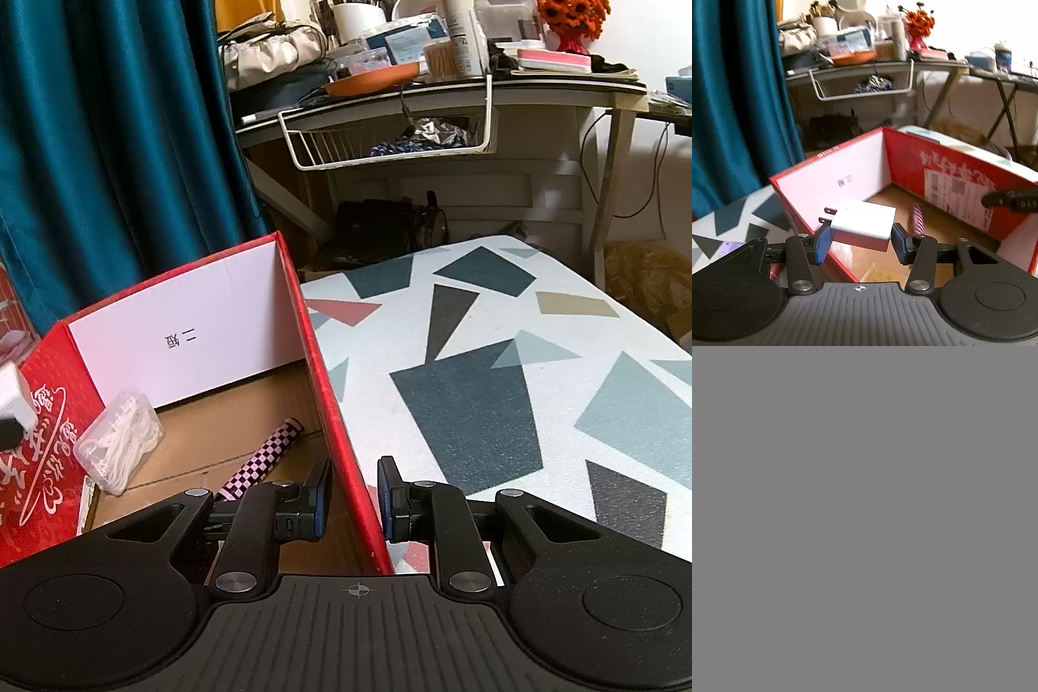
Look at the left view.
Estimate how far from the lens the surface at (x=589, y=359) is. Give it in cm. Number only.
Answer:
29.3
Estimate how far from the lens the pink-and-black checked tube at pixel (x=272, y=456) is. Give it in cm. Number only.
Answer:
26.4
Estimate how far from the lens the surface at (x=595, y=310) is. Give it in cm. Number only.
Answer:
35.2
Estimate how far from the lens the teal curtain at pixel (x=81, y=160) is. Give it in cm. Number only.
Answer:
42.0
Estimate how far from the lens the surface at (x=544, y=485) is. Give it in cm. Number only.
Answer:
20.9
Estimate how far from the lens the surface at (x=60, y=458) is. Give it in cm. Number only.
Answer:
23.6
